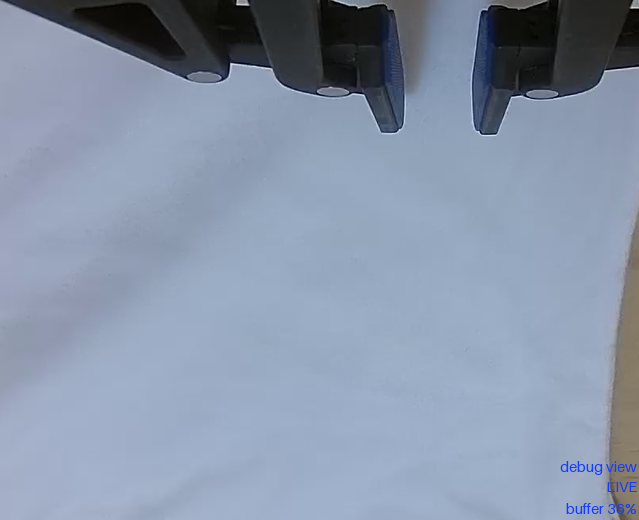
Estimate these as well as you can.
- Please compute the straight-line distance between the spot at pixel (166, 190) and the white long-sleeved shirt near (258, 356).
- 0.080 metres
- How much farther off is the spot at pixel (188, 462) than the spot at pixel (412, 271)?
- 0.101 metres
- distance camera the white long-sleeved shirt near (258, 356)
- 0.250 metres
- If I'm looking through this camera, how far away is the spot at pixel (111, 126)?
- 0.213 metres
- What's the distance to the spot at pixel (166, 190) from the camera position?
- 0.219 metres
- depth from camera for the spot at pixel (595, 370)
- 0.213 metres
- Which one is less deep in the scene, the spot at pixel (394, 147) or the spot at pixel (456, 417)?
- The spot at pixel (394, 147)
